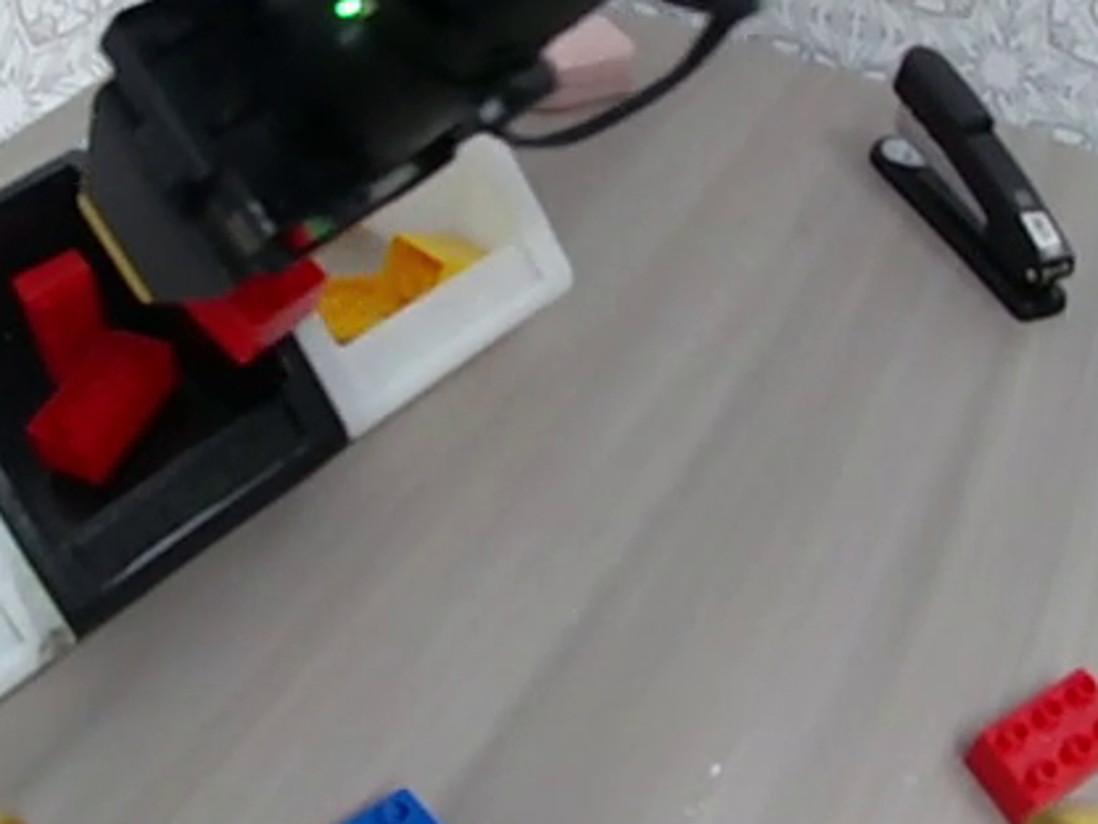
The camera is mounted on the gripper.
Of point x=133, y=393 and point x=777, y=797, point x=133, y=393 is higher.
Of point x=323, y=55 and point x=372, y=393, point x=323, y=55 is higher.
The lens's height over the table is 30cm.
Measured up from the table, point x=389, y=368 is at 4cm.
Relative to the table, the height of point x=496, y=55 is 21cm.
